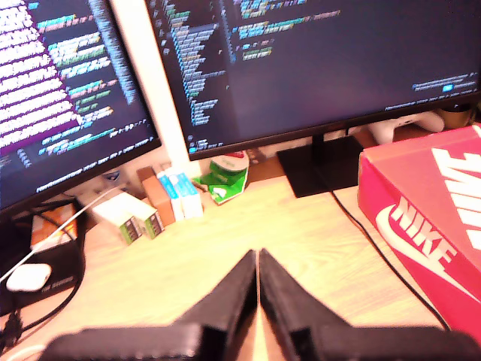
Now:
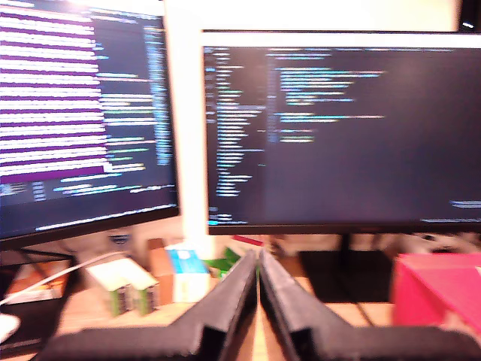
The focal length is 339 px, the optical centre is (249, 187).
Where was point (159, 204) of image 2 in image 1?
[140, 140]
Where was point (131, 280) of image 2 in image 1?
[134, 213]
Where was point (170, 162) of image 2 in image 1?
[136, 97]
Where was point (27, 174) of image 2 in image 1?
[8, 146]
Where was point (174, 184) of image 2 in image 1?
[148, 118]
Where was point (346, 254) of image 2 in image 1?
[320, 147]
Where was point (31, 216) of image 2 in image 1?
[27, 181]
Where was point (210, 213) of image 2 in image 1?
[187, 141]
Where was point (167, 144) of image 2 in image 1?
[129, 80]
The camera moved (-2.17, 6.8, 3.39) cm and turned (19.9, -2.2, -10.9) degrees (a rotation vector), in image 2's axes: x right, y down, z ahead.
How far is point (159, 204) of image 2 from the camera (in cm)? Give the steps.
In image 1: (140, 140)
Lens distortion: small
Corrected for the turn = (140, 140) rotated by (-19.9, 2.2, 10.9) degrees = (153, 240)
Parallax in y = 240 - 204 = 36 px
Pixels from centre = 240 - 187 = 53 px
Depth = (focal length · move down - pixels from centre · move ahead) / parallax = (339 · 6.8 - 53 · 3.39) / 36 = (2305.2 - 179.67) / 36 = 2125.53 / 36 = 59.0 cm
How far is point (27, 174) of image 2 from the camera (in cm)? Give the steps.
In image 1: (8, 146)
Lens distortion: small
Corrected for the turn = (8, 146) rotated by (-19.9, 2.2, 10.9) degrees = (29, 221)
Parallax in y = 221 - 174 = 47 px
Pixels from centre = 221 - 187 = 34 px
Depth = (focal length · move down - pixels from centre · move ahead) / parallax = (339 · 6.8 - 34 · 3.39) / 47 = (2305.2 - 115.26) / 47 = 2189.94 / 47 = 46.6 cm
